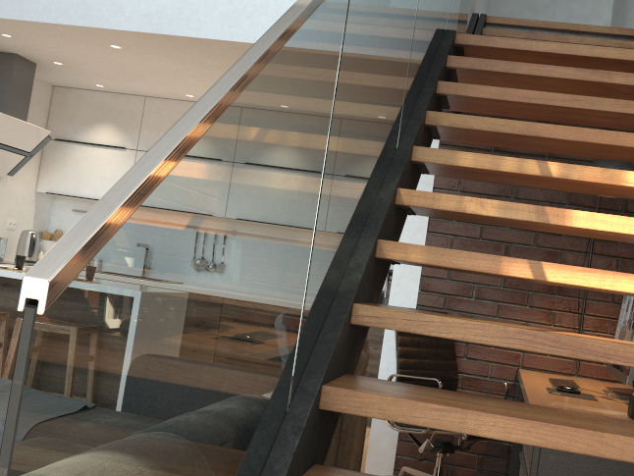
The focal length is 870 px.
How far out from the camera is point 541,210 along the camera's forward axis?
8.27ft

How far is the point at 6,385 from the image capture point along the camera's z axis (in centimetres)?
366

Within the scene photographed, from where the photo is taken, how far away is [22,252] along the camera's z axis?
7.26 meters

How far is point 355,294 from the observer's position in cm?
213

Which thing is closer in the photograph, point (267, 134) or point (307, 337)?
point (267, 134)

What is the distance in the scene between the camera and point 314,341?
1933 millimetres

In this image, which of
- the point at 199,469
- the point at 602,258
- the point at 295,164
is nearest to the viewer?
the point at 199,469

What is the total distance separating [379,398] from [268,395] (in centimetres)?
32

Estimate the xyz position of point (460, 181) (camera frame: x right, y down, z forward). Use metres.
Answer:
(0.81, -0.32, 4.87)

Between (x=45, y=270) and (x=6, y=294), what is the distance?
5.16 metres

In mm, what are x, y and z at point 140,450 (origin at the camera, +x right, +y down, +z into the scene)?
(-205, 248, 1031)

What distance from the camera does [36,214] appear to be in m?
7.75

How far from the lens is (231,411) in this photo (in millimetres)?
1372

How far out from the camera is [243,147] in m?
1.25

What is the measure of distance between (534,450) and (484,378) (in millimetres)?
2191

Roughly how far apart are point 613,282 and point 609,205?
2.61 meters

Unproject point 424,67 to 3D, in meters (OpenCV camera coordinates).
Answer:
(0.41, -0.64, 3.26)

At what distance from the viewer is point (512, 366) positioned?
4743mm

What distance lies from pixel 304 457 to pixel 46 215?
663 centimetres

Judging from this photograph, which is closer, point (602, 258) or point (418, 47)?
point (418, 47)

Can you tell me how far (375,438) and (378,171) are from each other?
8.86 ft

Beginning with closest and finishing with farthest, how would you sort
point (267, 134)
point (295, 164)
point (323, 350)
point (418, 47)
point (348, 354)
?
point (267, 134), point (295, 164), point (323, 350), point (348, 354), point (418, 47)

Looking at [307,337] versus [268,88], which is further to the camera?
[307,337]
